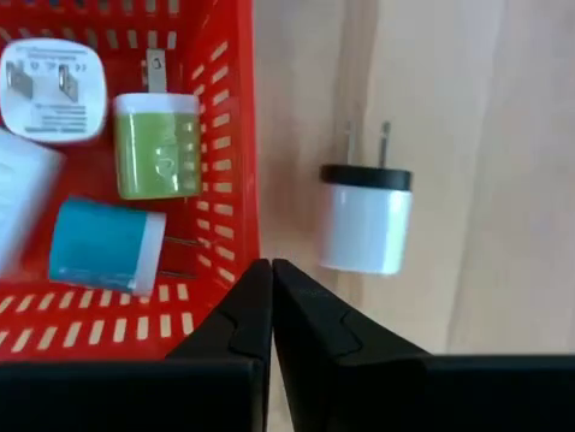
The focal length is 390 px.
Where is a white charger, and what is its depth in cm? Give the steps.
Position in the image: (53, 94)
Edges: (52, 39), (52, 142)
Size in pixels = 142 - 39 = 103 px
True size ≈ 3.3 cm
Distance = focal length × true size / size in pixels = 390 × 3.3 / 103 = 12.5 cm
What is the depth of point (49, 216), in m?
0.156
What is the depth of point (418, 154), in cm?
15.1
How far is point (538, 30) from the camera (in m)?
0.142
